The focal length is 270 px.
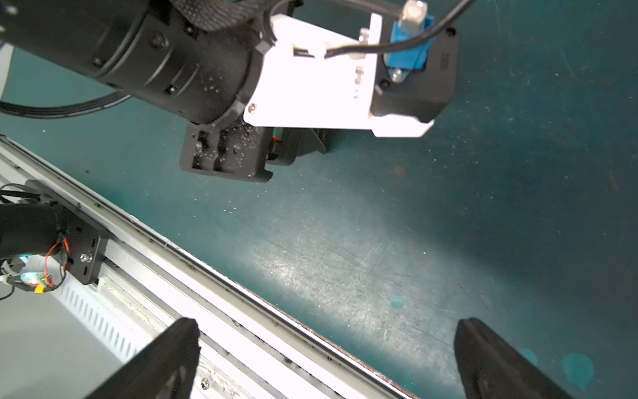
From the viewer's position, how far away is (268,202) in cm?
25.8

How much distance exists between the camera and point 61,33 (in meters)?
0.086

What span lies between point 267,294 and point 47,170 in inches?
15.65

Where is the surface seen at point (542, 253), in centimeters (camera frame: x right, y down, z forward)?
(15.0, 3.3, 18.0)

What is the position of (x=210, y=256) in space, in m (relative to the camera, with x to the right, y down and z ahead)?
(-0.112, 0.054, 0.281)

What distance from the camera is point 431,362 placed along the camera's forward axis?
203mm

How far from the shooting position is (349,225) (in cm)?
22.9

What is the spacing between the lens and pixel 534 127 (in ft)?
0.600

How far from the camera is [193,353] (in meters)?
0.099

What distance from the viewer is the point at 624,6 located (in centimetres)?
16.6

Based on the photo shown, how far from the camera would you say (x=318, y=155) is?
24.1 centimetres

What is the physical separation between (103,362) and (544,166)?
0.482m

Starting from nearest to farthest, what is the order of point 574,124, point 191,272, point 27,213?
point 574,124, point 191,272, point 27,213

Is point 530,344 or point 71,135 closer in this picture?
point 530,344

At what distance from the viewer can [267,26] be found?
0.119m

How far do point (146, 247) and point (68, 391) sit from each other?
215 millimetres

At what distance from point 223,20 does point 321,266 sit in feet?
0.602

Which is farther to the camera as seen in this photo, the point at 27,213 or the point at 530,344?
the point at 27,213

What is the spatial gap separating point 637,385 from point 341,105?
232 millimetres

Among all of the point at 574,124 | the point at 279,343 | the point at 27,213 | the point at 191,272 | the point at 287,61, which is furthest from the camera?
the point at 27,213

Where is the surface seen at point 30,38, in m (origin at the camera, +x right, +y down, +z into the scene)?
(-0.094, -0.049, 0.085)

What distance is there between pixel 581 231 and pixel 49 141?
2.041 feet

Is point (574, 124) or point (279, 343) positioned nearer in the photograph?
point (574, 124)
